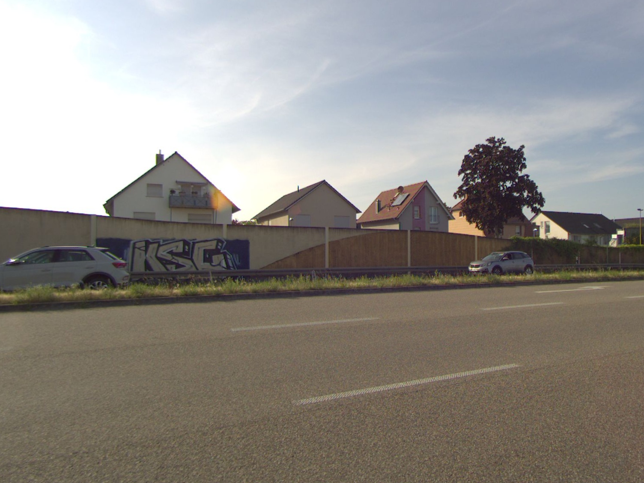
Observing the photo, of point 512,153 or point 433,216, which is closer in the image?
point 512,153

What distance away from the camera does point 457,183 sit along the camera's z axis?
3876 centimetres

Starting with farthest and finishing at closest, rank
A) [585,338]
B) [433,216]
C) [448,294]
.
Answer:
1. [433,216]
2. [448,294]
3. [585,338]

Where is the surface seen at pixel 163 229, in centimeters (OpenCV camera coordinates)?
(-795, -58, 2202)

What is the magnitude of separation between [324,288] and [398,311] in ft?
12.6

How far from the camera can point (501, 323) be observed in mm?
7600

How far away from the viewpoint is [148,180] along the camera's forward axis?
137 ft

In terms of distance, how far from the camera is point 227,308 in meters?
9.66

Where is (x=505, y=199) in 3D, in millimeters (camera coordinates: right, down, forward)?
(17609, -3833, 39085)

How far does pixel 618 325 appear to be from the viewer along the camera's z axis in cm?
742

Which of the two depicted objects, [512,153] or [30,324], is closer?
[30,324]

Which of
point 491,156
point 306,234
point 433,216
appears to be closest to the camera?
point 306,234

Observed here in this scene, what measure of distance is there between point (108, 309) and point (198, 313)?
2.20 meters

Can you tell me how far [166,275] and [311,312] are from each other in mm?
6334

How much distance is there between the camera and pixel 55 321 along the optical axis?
8095mm

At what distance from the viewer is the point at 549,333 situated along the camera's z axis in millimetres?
6850

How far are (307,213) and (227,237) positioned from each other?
82.4ft

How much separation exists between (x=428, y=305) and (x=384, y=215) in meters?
44.8

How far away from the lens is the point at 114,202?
40507mm

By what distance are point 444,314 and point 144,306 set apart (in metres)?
6.68

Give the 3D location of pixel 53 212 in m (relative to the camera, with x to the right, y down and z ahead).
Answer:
(-12.10, -1.27, 20.19)

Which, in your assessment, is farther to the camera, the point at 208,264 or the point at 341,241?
the point at 341,241

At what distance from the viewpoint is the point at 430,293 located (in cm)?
1220
